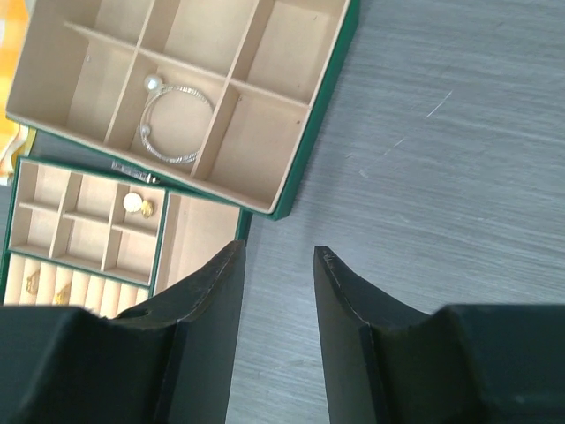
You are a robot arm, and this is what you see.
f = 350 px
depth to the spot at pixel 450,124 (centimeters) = 27.1
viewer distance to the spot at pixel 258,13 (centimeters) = 26.1
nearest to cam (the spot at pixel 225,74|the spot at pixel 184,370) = spot at pixel 184,370
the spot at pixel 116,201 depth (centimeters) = 29.9
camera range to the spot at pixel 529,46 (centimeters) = 26.0
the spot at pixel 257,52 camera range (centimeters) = 28.7
